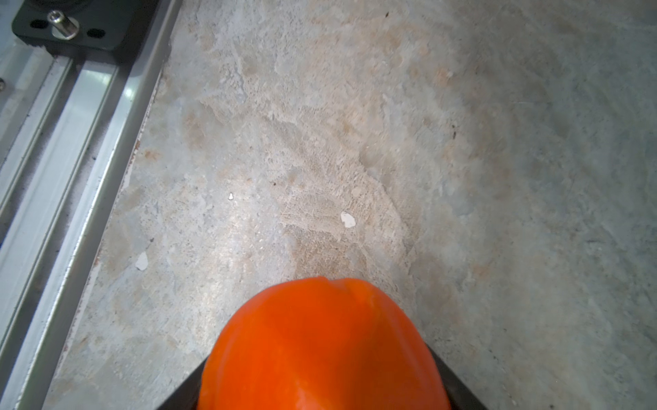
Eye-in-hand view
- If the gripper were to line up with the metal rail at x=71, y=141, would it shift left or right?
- Left
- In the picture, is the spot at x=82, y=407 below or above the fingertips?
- Below
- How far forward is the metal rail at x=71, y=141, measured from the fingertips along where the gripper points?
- 3.1 in
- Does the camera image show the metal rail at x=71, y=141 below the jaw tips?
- No
